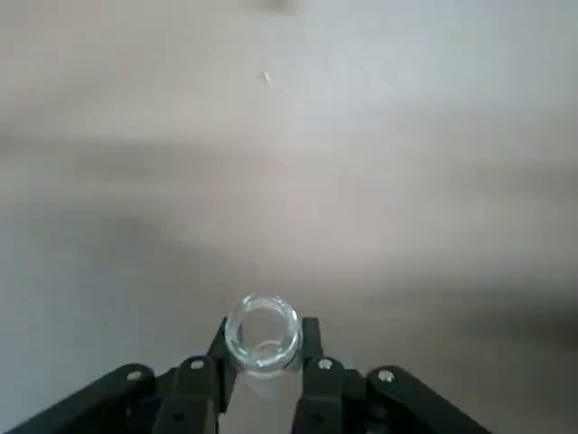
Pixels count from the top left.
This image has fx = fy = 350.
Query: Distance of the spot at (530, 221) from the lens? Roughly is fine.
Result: ~33 centimetres.
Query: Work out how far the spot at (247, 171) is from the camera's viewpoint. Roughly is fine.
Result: ~33 centimetres.
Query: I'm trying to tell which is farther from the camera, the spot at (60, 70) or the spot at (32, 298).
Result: The spot at (60, 70).
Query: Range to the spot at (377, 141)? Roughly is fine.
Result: ~35 centimetres.
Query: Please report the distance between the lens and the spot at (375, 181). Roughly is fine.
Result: ~33 centimetres.
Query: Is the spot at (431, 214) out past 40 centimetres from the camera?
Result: No.
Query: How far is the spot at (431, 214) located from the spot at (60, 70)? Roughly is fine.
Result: ~39 centimetres.
